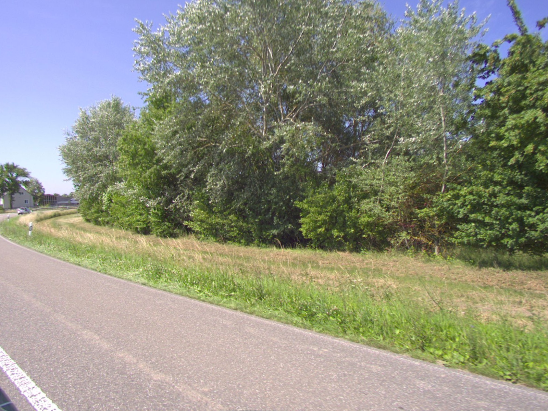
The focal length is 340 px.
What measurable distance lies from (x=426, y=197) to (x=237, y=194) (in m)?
9.21

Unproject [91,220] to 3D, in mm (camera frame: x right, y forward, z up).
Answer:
(-24134, 43585, -1881)

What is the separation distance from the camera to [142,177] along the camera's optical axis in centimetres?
2151

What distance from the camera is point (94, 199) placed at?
120 ft

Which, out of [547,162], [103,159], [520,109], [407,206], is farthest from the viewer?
[103,159]

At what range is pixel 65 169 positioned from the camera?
126 ft

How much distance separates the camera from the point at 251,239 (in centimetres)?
1818

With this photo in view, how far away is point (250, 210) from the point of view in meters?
17.8

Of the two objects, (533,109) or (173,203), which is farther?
(173,203)

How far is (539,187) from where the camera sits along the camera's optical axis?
1052cm

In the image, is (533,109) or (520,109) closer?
(533,109)

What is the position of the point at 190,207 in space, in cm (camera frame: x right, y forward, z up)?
(-546, 2182, -11)

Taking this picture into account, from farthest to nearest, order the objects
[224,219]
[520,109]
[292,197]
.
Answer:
[224,219], [292,197], [520,109]

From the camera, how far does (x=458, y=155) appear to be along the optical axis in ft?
44.8

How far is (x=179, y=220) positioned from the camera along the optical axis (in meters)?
23.0

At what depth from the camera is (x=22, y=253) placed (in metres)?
11.8

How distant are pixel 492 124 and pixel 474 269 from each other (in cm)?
441

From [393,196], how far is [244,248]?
7.76 m

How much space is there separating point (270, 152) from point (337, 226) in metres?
5.50

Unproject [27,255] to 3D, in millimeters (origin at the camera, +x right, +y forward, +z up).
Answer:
(-8702, 11465, -1715)

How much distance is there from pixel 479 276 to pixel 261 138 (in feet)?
36.3

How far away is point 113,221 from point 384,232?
2555cm

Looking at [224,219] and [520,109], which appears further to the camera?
[224,219]
